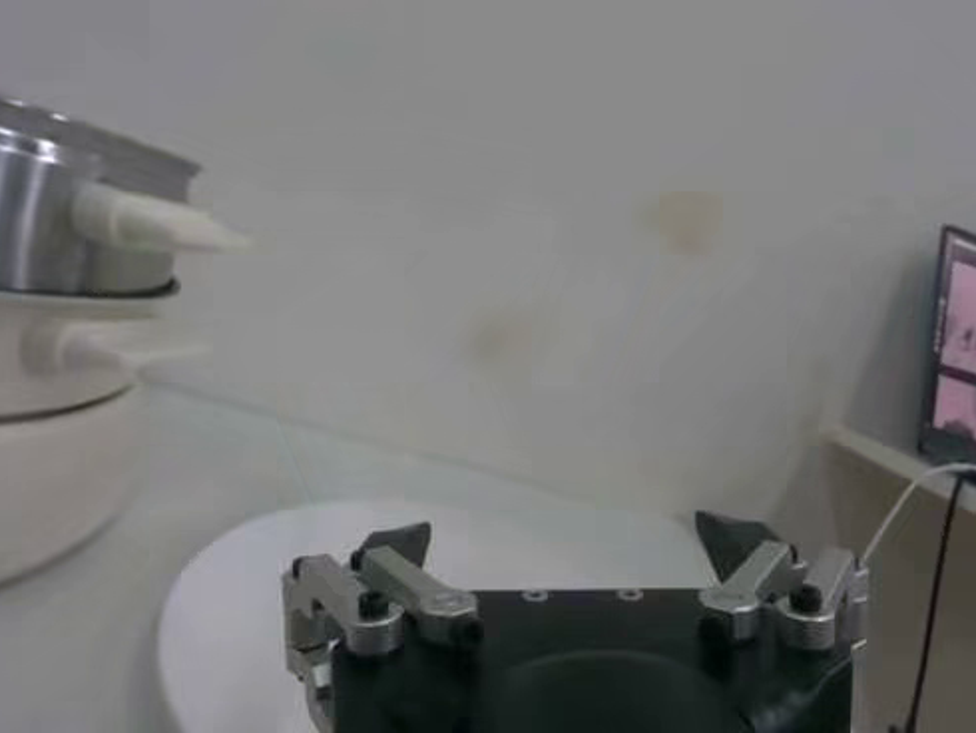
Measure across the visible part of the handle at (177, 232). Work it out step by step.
Actual size ≈ 7.9 cm
Opposite edges: (73, 206), (241, 248)
Apparent size = √((241 - 73)² + (248 - 206)²) = 173 px
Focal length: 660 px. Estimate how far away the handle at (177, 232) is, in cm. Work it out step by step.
Distance = focal length × actual size / apparent size = 660 × 7.9 / 173 = 30.1 cm
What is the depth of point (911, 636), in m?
0.57
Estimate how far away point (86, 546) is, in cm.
36.9
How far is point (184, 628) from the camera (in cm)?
29.0
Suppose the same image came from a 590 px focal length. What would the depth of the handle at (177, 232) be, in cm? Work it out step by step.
Distance = focal length × actual size / apparent size = 590 × 7.9 / 173 = 26.9 cm
